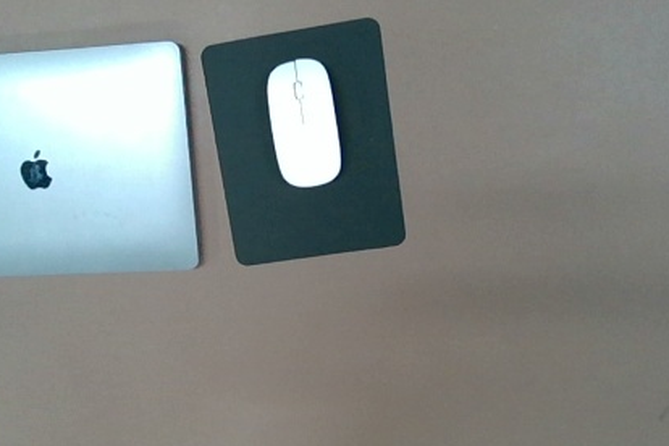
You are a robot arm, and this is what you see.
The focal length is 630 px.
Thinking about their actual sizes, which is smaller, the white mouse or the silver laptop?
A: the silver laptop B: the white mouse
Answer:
B
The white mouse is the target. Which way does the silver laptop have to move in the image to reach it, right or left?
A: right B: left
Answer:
A
